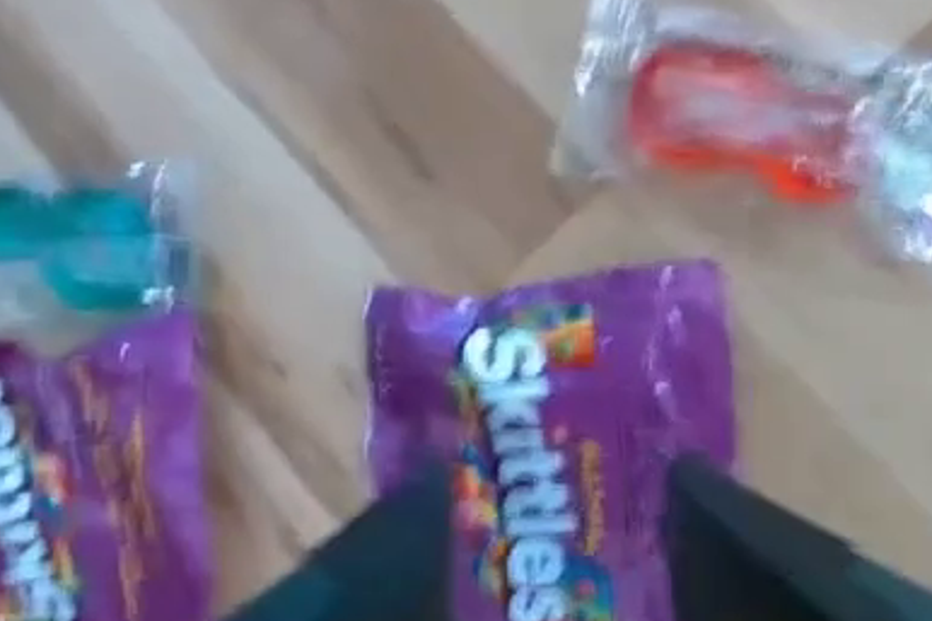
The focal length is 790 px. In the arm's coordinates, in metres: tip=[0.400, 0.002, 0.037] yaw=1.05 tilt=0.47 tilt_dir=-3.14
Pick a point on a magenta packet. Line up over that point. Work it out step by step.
Magenta packet: pixel (556, 380)
Going straight down, the gripper lands at: (596, 462)
Error right in the image ≈ -0.007 m
Error up in the image ≈ 0.016 m
Image right, in the arm's axes = (cos(yaw), sin(yaw)) = (cos(1.05), sin(1.05)) = (0.498, 0.867)
Image up, in the arm's axes = (-sin(yaw), cos(yaw)) = (-0.867, 0.498)
Move = error right × image right + error up × image up = -0.007 × (0.498, 0.867) + 0.016 × (-0.867, 0.498) = (-0.017, 0.002) m
Target = tip + move = (0.400, 0.002) + (-0.017, 0.002) = (0.383, 0.004) m
Length of the move = √((-0.017)² + 0.002²) = 0.017 m
Already lined up (within 0.02 m)? 0.017 < 0.02, so yes
